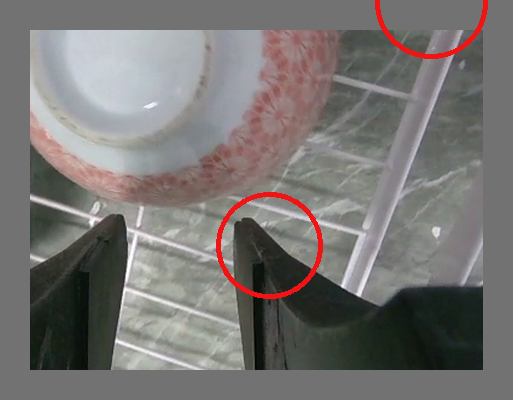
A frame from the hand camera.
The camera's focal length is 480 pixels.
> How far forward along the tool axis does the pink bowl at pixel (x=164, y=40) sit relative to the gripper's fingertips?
approx. 1.6 centimeters
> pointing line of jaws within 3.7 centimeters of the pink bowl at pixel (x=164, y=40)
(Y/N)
N
